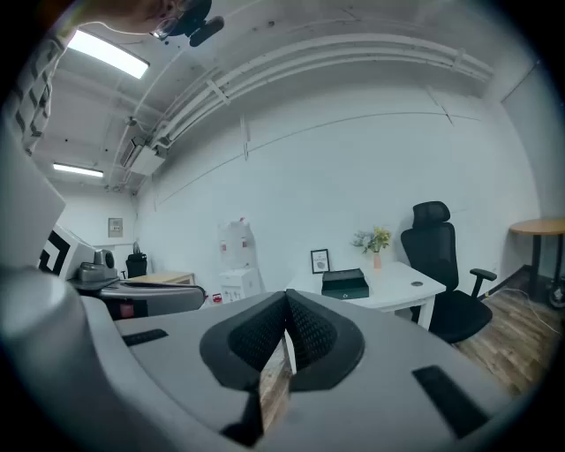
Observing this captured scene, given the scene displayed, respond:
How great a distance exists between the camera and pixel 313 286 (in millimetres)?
830

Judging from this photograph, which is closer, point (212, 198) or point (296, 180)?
point (296, 180)

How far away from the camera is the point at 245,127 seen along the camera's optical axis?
1507mm

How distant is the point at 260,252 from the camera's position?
4.430 feet

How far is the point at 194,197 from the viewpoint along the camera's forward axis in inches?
71.01

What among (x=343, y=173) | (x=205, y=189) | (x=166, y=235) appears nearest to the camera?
(x=343, y=173)

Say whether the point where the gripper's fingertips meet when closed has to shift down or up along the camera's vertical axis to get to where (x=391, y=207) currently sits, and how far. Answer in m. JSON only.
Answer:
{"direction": "up", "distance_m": 0.192}

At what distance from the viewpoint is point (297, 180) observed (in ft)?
4.049

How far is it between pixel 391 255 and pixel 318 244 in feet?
2.109

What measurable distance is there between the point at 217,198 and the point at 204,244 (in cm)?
65.8

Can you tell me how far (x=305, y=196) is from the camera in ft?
3.958

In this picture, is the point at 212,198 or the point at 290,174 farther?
the point at 212,198

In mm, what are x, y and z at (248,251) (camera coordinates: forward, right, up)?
(1338, -345, -277)

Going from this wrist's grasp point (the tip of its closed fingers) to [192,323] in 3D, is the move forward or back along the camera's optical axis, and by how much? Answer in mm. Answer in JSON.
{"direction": "back", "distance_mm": 57}

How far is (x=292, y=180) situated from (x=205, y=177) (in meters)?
1.333

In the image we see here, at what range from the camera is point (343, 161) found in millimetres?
1081

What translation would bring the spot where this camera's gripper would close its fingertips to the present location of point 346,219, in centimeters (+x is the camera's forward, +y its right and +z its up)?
(96.2, 55.7, 9.6)

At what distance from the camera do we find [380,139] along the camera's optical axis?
37.46 inches

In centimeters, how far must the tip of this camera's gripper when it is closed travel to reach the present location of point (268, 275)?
129.8

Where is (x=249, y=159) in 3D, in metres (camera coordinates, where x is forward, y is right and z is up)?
(1.450, -0.381, 0.765)

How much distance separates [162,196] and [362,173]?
351.1cm

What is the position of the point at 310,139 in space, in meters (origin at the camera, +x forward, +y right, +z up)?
(1.196, 0.287, 0.863)

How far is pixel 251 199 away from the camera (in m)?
1.416

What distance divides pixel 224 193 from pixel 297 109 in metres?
1.332

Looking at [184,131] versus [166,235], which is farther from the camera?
[166,235]

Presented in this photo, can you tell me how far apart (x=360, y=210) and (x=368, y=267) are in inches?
18.62

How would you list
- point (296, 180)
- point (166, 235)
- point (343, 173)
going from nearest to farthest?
point (343, 173) < point (296, 180) < point (166, 235)
